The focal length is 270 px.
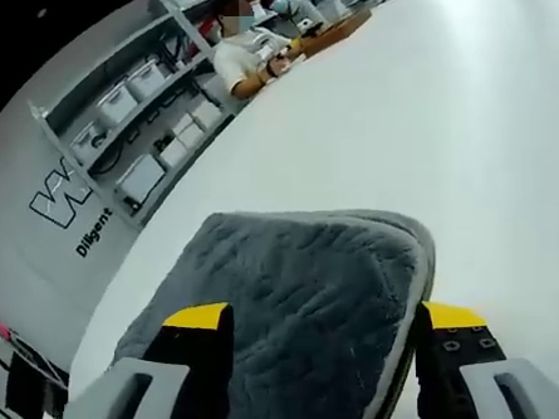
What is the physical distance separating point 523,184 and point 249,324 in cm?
20.9

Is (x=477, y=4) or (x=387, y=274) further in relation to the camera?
(x=477, y=4)

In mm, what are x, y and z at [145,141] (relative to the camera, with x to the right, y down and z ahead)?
(-1372, -641, 2368)

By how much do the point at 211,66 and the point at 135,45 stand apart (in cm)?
105.0

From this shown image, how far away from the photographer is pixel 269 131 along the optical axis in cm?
54.5

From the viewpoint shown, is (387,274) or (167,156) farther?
(167,156)

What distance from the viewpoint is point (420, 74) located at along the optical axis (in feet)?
0.915

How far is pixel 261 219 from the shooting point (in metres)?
0.284

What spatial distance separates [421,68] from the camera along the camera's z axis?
29.0 cm

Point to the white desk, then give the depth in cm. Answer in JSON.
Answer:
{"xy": [542, 140], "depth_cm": 10.8}

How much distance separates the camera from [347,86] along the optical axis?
1.402 ft

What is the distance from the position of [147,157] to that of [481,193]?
2.348 metres

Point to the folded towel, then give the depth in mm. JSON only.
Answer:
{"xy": [292, 303], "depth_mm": 171}

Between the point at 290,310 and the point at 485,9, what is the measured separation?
59.4cm

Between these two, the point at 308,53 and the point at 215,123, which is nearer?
the point at 308,53

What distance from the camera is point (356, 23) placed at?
88.3 cm

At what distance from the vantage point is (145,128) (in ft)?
7.736

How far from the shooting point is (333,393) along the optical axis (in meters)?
0.108

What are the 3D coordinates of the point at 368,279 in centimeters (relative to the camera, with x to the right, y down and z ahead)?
(4.9, 4.1, 14.1)
